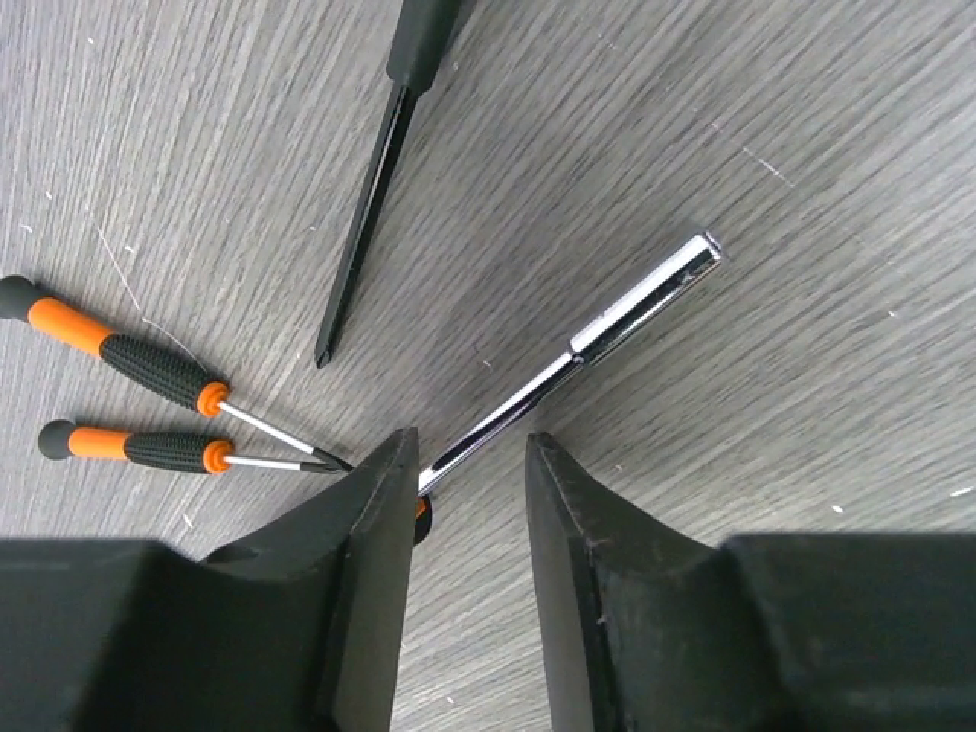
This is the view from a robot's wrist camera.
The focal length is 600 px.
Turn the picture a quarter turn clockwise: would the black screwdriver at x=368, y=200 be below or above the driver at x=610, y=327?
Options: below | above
above

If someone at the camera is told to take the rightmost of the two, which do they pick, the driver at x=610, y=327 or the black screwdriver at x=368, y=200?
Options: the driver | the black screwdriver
the driver

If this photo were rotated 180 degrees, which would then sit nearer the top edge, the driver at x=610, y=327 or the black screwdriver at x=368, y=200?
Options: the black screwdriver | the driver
the driver

